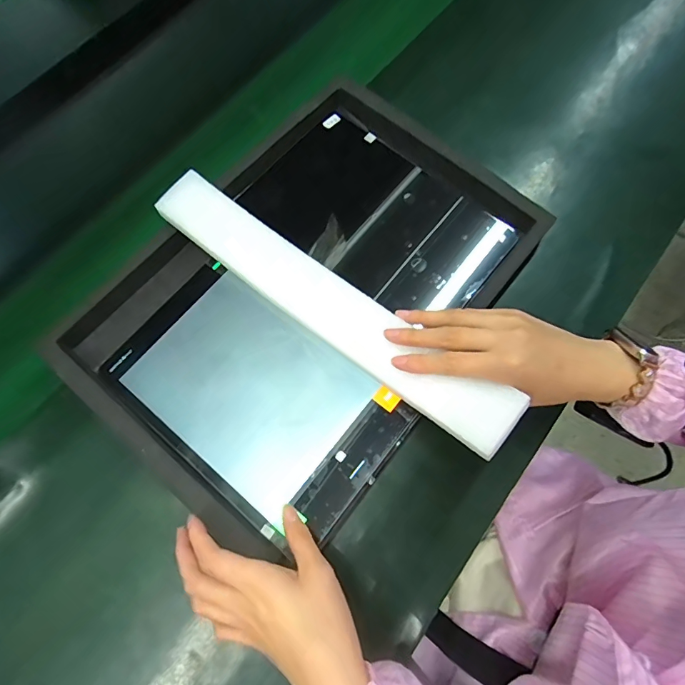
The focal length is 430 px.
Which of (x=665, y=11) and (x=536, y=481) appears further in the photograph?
(x=665, y=11)

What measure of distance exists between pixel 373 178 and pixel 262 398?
24.43 inches

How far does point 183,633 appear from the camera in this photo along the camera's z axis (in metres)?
0.356

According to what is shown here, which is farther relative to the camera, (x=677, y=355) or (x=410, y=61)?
(x=410, y=61)

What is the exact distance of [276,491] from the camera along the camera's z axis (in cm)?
35.0

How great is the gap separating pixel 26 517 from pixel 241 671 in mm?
226

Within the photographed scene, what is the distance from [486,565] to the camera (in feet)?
1.528

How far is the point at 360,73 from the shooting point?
0.997 metres

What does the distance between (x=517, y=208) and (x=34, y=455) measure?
1.696 ft

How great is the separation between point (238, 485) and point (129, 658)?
16.6 centimetres

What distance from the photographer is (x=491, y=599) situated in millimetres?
444

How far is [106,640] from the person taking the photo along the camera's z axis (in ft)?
1.164

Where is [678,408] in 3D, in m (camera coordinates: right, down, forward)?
(0.250, 0.049, 0.315)

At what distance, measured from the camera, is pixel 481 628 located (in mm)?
415

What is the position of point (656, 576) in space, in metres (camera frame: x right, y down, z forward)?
(0.194, 0.145, 0.260)

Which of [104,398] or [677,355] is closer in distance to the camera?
[677,355]

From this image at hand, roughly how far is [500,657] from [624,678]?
0.770ft

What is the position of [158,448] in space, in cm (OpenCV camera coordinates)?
(-15.4, 8.9, 36.3)

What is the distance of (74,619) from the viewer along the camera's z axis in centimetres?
36.0

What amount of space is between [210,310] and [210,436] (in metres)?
0.123

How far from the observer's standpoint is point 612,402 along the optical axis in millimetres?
330

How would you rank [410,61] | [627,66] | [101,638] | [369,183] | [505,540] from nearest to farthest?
[101,638] < [505,540] < [627,66] < [410,61] < [369,183]

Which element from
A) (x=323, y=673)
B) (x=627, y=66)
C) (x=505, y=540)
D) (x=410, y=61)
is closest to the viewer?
(x=323, y=673)
